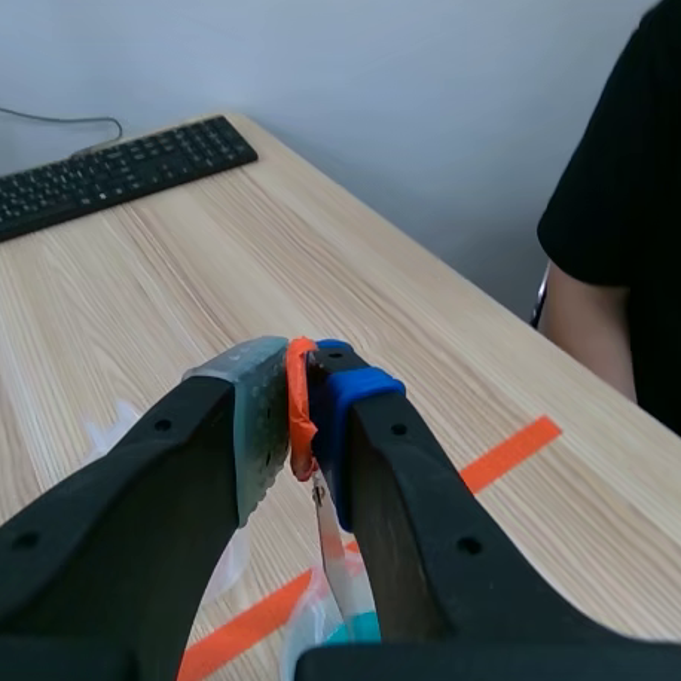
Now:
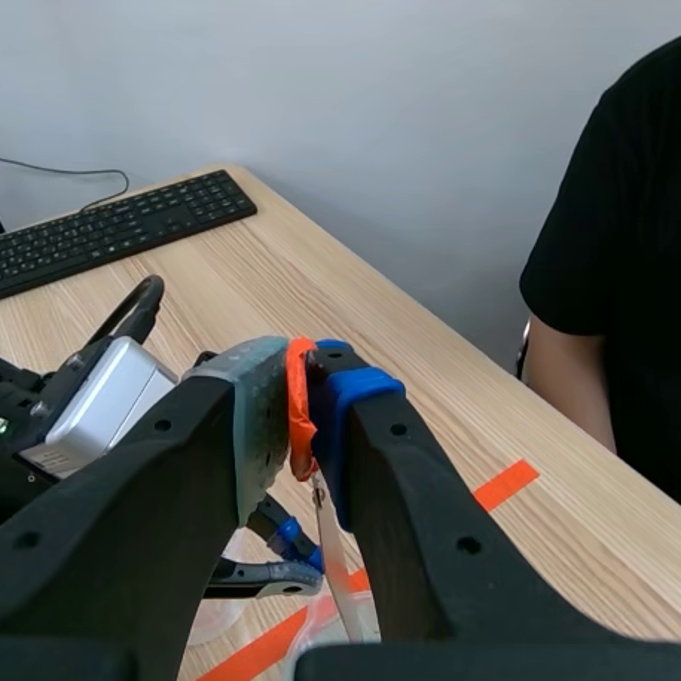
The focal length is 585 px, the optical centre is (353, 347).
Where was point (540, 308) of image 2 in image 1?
[560, 256]
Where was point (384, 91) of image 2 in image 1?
[394, 28]
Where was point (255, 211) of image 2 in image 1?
[255, 158]
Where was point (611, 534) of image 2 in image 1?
[642, 495]
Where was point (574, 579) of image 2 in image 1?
[602, 542]
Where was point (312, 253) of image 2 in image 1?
[317, 201]
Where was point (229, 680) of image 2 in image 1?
[227, 647]
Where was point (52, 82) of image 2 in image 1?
[38, 19]
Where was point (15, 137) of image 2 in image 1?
[1, 81]
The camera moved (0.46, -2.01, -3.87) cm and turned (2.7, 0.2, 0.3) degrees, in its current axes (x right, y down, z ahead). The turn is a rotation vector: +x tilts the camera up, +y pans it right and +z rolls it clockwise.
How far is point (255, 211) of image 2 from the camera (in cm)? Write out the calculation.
In image 1: (255, 158)
Lens distortion: small
Corrected for the turn = (255, 158) rotated by (-2.7, -0.2, -0.3) degrees = (253, 188)
Disparity in y = 188 - 211 = -23 px
Pixels from centre = 188 - 347 = -159 px
Depth = (focal length · move down - pixels from centre · move ahead) / disparity = (585 · (-2.01) - (-159) · (-3.87)) / (-23) = (-1175.85 - 615.33) / (-23) = -1791.18 / (-23) = 77.9 cm
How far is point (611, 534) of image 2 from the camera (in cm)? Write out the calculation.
In image 1: (642, 495)
Lens distortion: small
Corrected for the turn = (642, 495) rotated by (-2.7, -0.2, -0.3) degrees = (644, 523)
Disparity in x = 644 - 611 = 33 px
Pixels from centre = 644 - 353 = 291 px
Depth = (focal length · move right - pixels from centre · move ahead) / disparity = (585 · 0.46 - 291 · (-3.87)) / 33 = (269.1 - (-1126.17)) / 33 = 1395.27 / 33 = 42.3 cm
